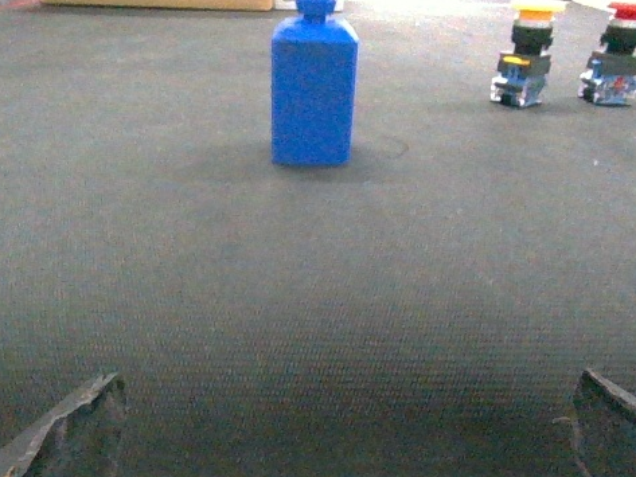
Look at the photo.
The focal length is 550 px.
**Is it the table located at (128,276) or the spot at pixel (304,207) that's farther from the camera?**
It's the spot at pixel (304,207).

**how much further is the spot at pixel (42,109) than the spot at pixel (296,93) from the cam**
It's 116 mm deeper.

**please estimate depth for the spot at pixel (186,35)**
769 mm, roughly.

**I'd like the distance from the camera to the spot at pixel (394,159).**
Estimated at 335 mm.

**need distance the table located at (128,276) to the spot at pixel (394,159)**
They're about 183 mm apart.

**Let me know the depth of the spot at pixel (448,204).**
278 mm.

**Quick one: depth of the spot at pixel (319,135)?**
The camera is 312 mm from the spot at pixel (319,135).

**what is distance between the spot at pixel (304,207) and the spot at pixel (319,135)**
Somewhere around 61 mm.

